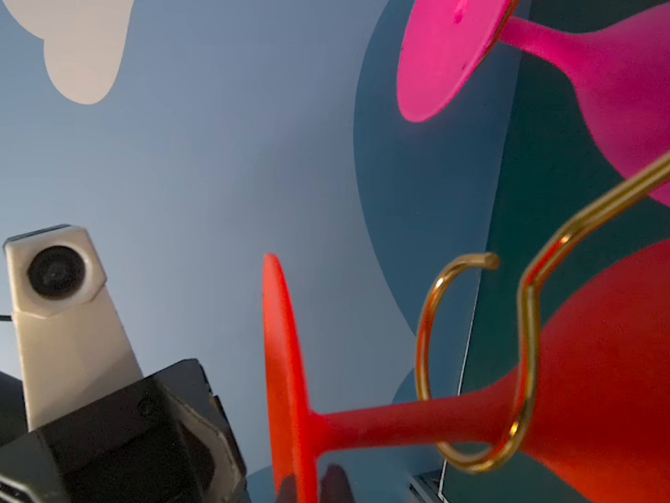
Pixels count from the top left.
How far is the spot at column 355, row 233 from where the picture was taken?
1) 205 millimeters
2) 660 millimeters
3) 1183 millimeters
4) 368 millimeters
2
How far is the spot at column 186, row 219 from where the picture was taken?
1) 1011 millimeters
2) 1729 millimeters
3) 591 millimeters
3
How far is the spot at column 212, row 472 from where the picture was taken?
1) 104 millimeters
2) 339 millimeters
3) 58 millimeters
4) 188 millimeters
4
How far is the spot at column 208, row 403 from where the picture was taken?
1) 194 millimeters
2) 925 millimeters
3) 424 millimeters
1
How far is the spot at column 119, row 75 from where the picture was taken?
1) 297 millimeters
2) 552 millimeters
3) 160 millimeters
2
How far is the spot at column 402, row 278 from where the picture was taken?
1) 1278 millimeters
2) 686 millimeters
2
